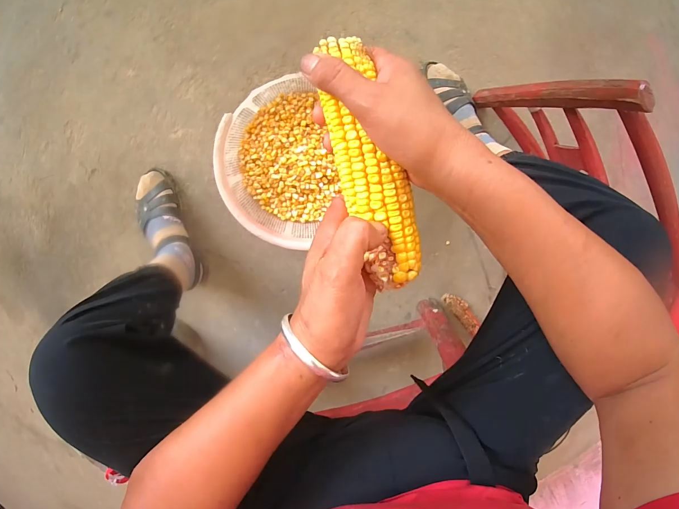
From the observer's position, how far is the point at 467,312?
2.434 feet

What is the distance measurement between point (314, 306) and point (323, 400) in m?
0.679

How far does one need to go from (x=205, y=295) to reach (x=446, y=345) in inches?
18.98

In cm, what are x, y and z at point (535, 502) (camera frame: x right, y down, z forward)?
(85.7, 102.0, 100.5)

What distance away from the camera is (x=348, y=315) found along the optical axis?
0.209 meters

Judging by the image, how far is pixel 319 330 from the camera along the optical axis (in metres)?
0.209

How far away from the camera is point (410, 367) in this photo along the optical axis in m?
0.807

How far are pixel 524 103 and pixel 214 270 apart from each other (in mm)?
638

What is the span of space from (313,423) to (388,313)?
1.213 feet

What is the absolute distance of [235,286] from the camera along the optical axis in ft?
2.218

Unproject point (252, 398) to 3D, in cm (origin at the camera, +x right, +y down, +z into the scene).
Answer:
(-5.8, 9.6, 21.2)

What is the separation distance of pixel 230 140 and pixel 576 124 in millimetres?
531

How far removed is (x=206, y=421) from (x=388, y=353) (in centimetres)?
60.8

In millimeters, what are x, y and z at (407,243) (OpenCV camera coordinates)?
(48, -8, 241)

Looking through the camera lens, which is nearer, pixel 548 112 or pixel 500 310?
pixel 500 310

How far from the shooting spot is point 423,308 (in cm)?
70.6

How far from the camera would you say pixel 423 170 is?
20.0cm

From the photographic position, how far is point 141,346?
0.265m

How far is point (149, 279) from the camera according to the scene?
42.1cm
